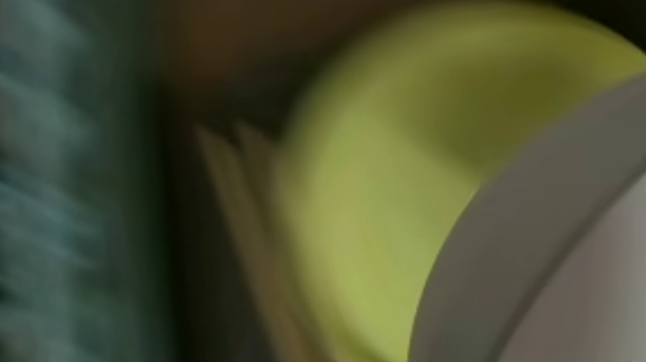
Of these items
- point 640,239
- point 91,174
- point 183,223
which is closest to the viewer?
point 640,239

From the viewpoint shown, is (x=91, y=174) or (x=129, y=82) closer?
(x=91, y=174)

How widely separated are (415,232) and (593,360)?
0.186 meters

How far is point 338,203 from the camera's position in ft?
1.084

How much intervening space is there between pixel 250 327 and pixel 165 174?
8.2cm

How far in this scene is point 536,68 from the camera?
12.98 inches

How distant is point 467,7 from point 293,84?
9.1 centimetres

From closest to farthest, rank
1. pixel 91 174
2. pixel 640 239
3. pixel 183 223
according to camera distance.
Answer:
pixel 640 239, pixel 91 174, pixel 183 223

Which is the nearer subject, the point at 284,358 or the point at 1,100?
the point at 284,358

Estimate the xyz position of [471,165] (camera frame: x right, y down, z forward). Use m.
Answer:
(0.068, -0.007, 0.325)

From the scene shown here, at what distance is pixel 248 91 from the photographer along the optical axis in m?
0.356

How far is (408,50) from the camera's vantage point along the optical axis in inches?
13.58

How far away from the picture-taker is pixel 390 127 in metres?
0.336

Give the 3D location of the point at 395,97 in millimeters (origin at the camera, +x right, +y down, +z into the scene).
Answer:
(34, -39, 340)

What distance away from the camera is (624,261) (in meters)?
0.130

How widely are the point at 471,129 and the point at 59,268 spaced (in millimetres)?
192

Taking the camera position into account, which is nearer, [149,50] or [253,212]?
[253,212]

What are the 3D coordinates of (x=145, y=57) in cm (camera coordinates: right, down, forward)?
(-8.4, -5.9, 36.4)

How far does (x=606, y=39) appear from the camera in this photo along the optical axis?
12.65 inches

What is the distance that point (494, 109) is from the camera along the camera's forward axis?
33.0cm

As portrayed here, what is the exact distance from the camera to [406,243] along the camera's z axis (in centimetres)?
32.0

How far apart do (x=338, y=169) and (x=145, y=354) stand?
11.3 cm

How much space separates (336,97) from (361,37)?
0.035m
